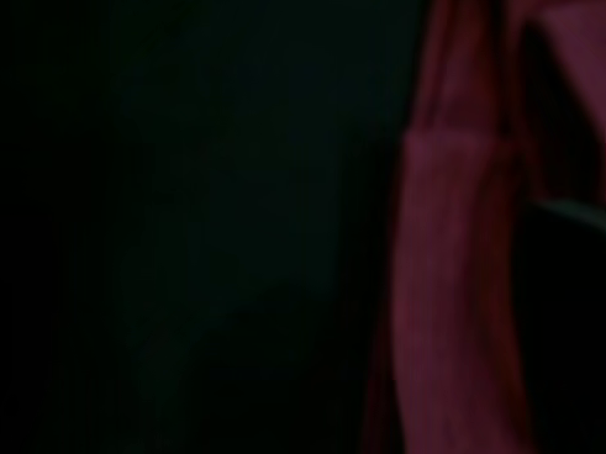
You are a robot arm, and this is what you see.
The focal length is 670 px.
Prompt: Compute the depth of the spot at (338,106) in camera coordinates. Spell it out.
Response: sixteen centimetres

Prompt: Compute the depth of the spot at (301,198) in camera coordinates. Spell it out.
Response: sixteen centimetres

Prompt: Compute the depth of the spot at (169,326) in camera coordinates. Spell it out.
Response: fifteen centimetres

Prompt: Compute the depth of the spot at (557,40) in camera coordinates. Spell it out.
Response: seventeen centimetres

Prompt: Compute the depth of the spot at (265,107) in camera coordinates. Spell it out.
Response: sixteen centimetres

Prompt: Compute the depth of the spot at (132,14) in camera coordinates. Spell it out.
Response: fifteen centimetres

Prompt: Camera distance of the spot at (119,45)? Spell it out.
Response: fifteen centimetres

